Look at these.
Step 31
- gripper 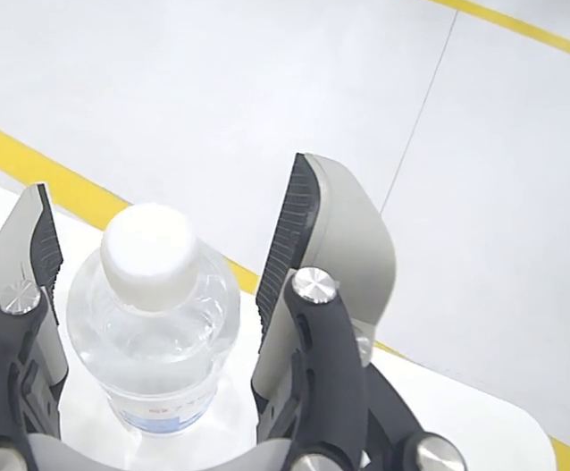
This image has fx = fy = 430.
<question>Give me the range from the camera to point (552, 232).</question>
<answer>Looks like 1.35m.</answer>
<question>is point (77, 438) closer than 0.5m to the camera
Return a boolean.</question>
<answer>True</answer>
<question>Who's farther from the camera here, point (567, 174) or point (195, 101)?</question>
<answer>Point (567, 174) lies farther out.</answer>
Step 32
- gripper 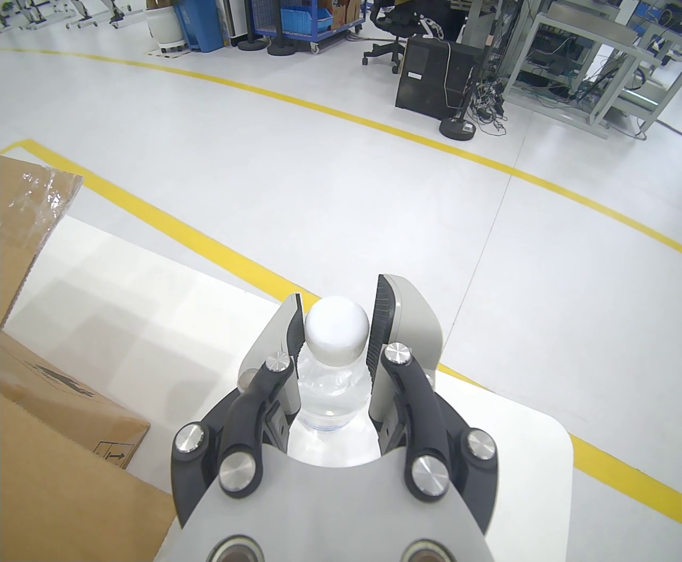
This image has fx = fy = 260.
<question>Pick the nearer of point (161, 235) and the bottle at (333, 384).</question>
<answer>The nearer one is the bottle at (333, 384).</answer>
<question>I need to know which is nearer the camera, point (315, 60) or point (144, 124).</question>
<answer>Point (144, 124) sits closer.</answer>
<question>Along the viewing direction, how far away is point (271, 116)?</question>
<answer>Close to 1.93m.</answer>
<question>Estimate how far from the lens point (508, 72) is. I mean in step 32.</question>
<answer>The camera is 2.47m from point (508, 72).</answer>
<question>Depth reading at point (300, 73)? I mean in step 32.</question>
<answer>It's about 2.45m away.</answer>
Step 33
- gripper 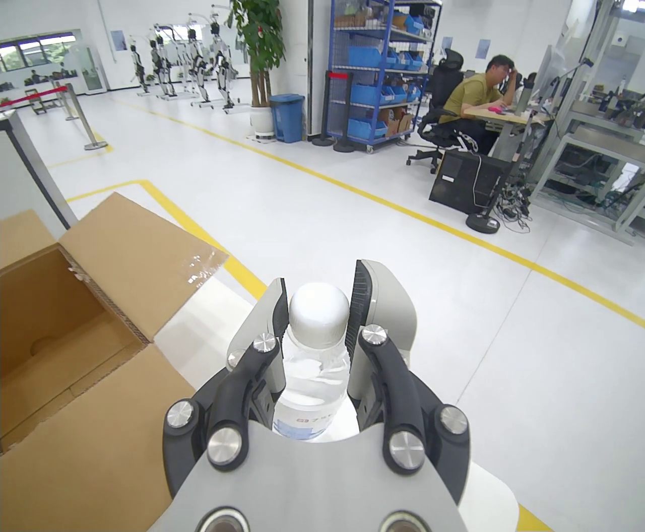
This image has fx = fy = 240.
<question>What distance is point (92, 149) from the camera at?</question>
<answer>The camera is 2.91m from point (92, 149).</answer>
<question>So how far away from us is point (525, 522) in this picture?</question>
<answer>Its depth is about 0.70m.</answer>
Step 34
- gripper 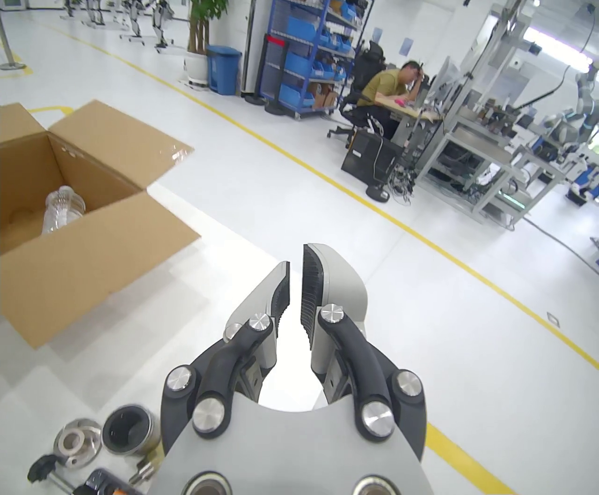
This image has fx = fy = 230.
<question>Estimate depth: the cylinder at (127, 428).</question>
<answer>About 0.24m from the camera.</answer>
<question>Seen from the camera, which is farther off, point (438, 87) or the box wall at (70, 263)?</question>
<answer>Point (438, 87) lies farther out.</answer>
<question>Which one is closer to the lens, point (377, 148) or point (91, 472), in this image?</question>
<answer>Point (91, 472) is closer.</answer>
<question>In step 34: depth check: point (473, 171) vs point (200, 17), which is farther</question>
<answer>Point (473, 171), by depth.</answer>
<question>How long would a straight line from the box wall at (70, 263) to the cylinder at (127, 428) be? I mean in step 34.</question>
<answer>I get 0.20m.</answer>
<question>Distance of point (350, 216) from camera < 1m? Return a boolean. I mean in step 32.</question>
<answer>False</answer>
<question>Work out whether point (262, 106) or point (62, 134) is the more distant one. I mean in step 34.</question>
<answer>Farther: point (262, 106)</answer>
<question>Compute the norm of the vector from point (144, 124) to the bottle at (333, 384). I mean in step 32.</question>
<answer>Around 2.45m, point to point.</answer>
